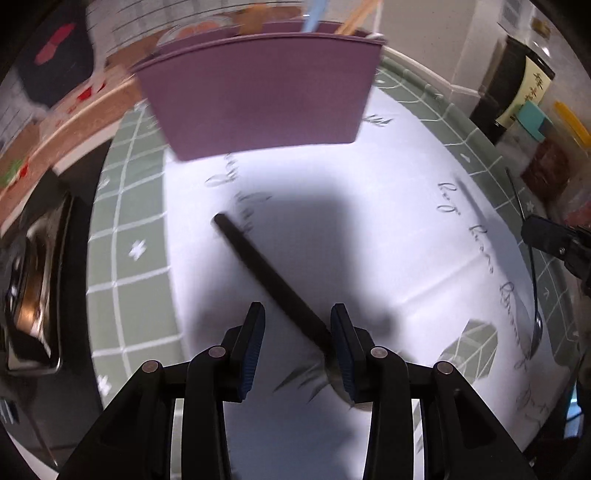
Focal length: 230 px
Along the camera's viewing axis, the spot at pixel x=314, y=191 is 0.168 m out.
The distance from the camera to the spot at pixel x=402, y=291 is 0.134 m.
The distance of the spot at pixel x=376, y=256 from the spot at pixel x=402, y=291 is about 0.029 m.
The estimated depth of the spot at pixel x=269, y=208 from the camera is 0.161 m.
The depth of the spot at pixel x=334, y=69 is 0.123 m.
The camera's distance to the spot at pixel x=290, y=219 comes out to 0.157 m.
